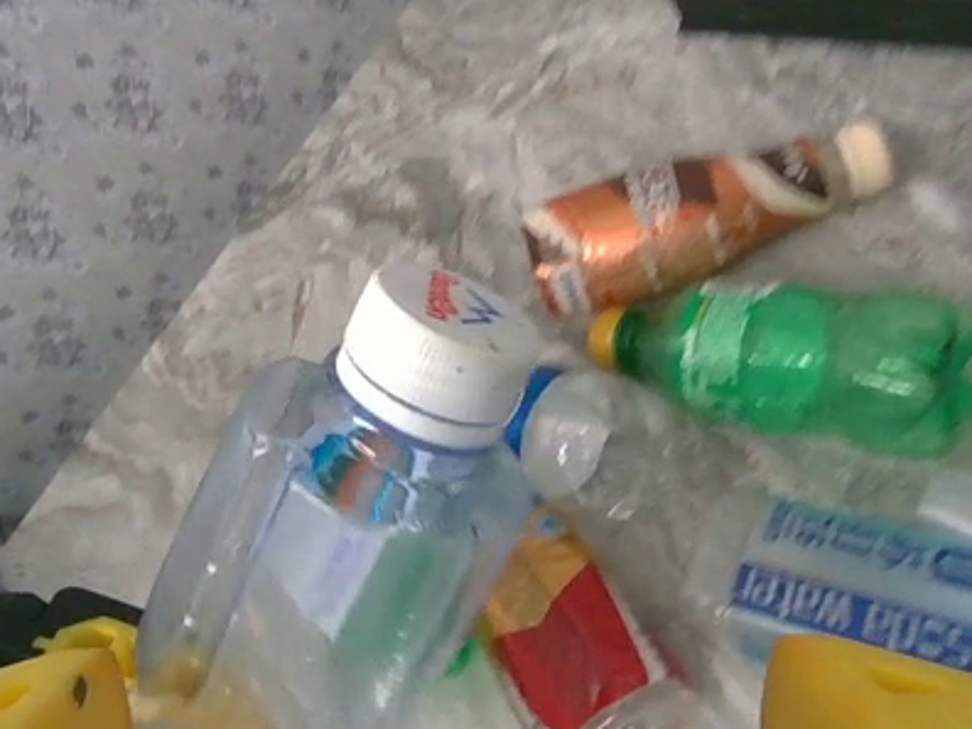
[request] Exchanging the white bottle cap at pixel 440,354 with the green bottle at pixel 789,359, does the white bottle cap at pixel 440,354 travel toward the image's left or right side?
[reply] right
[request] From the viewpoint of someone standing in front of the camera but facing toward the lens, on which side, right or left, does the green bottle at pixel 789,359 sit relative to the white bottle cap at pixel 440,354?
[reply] left
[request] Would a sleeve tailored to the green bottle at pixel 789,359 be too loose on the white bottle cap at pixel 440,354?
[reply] yes
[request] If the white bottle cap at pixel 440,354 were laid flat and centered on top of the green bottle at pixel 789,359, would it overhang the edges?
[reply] no
